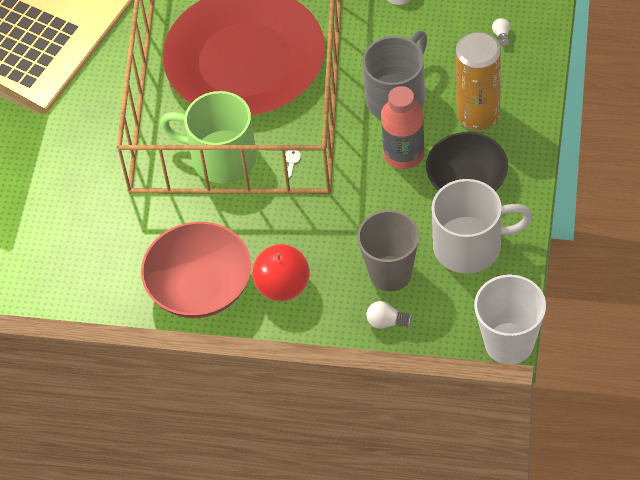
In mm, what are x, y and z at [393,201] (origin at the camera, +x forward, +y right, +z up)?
(2540, 89, 46)

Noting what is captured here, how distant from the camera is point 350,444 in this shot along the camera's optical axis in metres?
2.077

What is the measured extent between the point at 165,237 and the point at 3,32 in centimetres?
40.9

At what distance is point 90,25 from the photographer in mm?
2703

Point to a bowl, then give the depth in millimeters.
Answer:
(467, 160), 2561 millimeters

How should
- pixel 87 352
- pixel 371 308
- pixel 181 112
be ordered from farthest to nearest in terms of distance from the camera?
1. pixel 181 112
2. pixel 371 308
3. pixel 87 352

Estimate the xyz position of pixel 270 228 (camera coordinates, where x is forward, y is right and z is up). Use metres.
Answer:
(2.530, -0.059, 0.014)

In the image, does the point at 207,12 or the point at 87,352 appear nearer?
the point at 87,352

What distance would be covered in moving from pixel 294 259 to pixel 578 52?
2.967ft

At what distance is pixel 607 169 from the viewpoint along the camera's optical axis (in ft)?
12.085

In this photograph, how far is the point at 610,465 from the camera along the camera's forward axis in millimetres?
3372

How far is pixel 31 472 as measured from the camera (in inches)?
88.29

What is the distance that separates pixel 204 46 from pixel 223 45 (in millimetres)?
24

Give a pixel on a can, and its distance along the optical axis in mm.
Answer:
[478, 81], 2501 mm

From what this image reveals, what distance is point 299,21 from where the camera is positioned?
268.1 centimetres

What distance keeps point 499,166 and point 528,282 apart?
222 millimetres

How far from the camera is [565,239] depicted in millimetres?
3609

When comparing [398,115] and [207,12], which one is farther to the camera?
[207,12]

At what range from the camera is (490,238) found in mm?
2432
